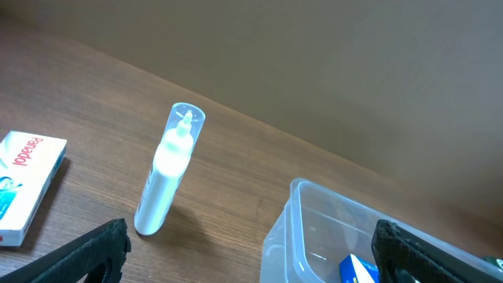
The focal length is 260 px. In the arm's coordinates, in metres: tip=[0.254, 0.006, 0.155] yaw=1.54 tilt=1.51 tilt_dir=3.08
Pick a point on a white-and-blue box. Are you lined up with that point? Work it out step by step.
White-and-blue box: at (28, 182)
Spot straight below the gripper: below the picture
Error right in the picture ≈ -0.150 m
Error up in the picture ≈ 0.108 m
Picture right, in the arm's axes = (cos(yaw), sin(yaw)) = (cos(1.54), sin(1.54)) = (0.031, 1.000)
Picture up, in the arm's axes = (-sin(yaw), cos(yaw)) = (-1.000, 0.031)
Move = error right × picture right + error up × picture up = -0.150 × (0.031, 1.000) + 0.108 × (-1.000, 0.031) = (-0.113, -0.147) m
Goal = tip + move = (0.254, 0.006) + (-0.113, -0.147) = (0.141, -0.141) m
Length of the move = √((-0.113)² + (-0.147)²) = 0.185 m
Lined up (within 0.02 m)? 0.185 ≥ 0.02, so no
